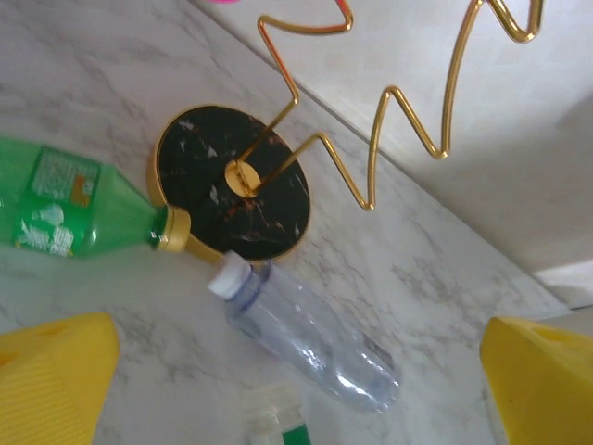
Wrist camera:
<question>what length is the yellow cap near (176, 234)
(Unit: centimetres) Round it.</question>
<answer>3 cm</answer>
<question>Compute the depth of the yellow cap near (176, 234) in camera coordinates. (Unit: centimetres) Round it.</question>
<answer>24 cm</answer>
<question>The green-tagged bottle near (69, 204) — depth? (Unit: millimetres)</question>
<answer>191 mm</answer>
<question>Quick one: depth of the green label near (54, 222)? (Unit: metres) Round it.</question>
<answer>0.19 m</answer>
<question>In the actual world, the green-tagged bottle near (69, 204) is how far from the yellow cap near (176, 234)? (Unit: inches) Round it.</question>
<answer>3 in</answer>
